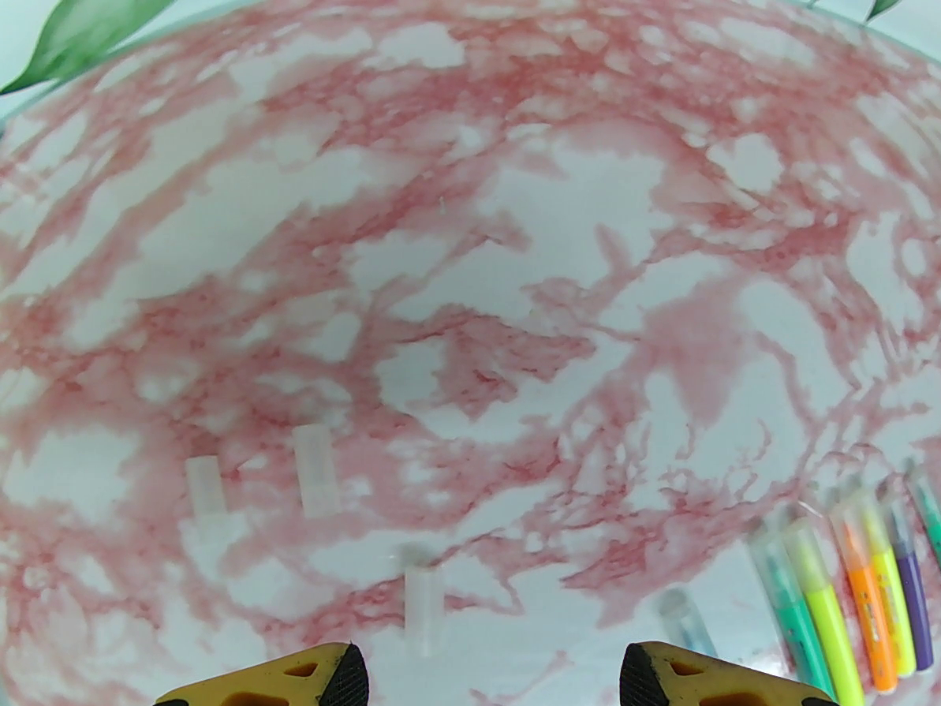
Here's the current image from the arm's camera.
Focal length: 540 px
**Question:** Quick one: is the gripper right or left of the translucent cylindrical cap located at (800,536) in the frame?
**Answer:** Left

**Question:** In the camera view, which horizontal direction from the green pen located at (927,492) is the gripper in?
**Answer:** Left

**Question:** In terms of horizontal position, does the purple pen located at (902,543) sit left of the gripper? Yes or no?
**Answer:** No

